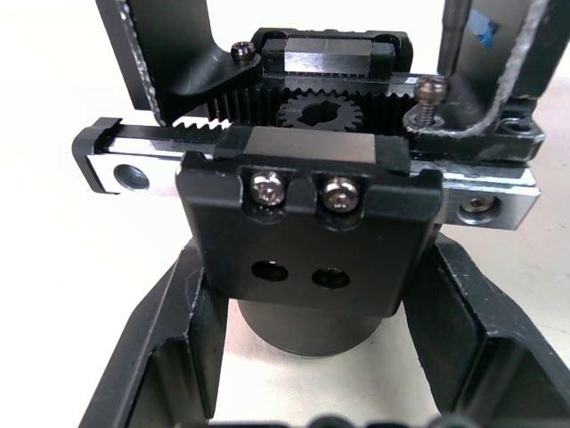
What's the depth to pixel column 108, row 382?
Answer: 5.3 cm.
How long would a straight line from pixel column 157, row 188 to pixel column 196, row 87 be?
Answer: 2.2 cm.
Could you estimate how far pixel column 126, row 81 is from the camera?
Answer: 6.7 cm.
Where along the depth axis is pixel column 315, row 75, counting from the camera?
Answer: 7.3 cm.
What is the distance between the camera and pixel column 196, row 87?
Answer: 7.0 cm.
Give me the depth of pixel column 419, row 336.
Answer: 7.6 cm.
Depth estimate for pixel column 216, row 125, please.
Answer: 6.6 cm.
